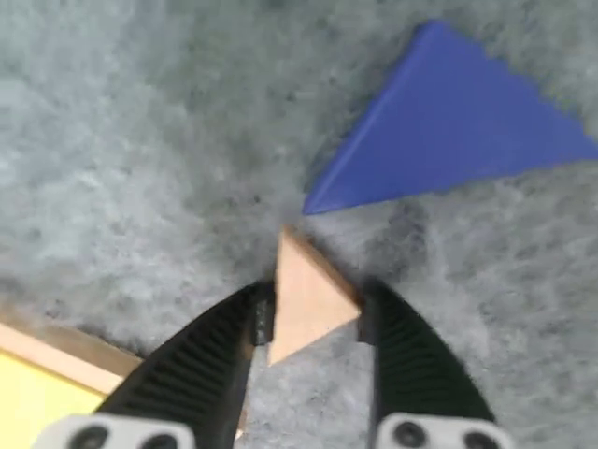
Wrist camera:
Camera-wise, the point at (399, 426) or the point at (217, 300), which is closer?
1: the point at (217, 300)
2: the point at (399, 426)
2
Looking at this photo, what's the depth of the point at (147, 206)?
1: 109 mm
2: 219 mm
1
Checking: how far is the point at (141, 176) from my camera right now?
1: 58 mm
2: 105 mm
2
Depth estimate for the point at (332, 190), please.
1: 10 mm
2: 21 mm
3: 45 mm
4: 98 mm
4
